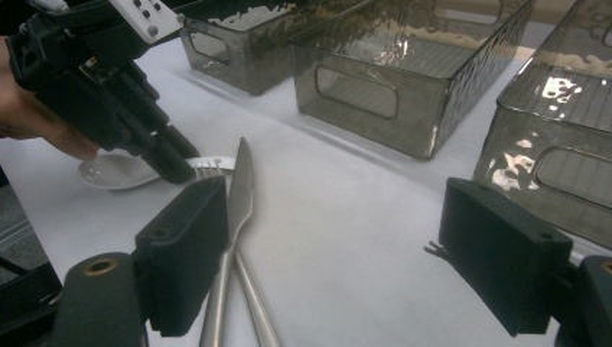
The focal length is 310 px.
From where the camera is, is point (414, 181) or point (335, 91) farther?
point (335, 91)

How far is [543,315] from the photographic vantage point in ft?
0.233

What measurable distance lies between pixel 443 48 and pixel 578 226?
30.6 centimetres

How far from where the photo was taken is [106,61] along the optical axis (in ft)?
0.633

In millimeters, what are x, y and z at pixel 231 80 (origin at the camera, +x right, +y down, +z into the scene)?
(-90, -116, 386)

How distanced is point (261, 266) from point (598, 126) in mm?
322

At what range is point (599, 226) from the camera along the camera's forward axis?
0.614 ft

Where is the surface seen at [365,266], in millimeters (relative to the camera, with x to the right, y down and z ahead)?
(40, 60, 203)

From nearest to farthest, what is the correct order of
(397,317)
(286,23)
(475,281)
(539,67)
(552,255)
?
1. (552,255)
2. (475,281)
3. (397,317)
4. (539,67)
5. (286,23)

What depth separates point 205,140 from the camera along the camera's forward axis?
317 millimetres

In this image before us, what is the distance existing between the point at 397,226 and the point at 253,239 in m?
0.104

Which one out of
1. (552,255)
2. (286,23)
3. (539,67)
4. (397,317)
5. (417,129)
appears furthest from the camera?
(286,23)

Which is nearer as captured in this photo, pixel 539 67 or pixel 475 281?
pixel 475 281

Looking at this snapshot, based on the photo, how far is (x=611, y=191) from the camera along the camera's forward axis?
0.225m

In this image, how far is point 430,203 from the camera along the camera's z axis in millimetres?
236

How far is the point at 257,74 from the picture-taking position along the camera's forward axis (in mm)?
356

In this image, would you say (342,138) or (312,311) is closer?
(312,311)

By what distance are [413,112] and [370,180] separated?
0.207 ft

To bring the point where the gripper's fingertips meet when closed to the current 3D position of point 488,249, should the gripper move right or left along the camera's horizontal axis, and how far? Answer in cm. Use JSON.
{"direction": "right", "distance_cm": 3.9}

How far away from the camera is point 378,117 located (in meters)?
0.267

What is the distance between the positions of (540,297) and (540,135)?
0.147 meters

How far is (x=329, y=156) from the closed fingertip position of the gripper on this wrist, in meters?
0.173

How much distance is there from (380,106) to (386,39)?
0.207 metres

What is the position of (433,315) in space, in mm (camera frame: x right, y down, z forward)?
(74, 81, 178)

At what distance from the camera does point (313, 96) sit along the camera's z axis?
0.307 m

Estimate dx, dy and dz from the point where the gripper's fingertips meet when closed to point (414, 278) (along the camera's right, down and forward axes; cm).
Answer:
(6.0, 5.6, 8.3)

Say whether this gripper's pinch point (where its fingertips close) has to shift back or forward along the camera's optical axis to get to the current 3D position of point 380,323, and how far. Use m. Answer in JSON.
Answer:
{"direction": "forward", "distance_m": 0.065}
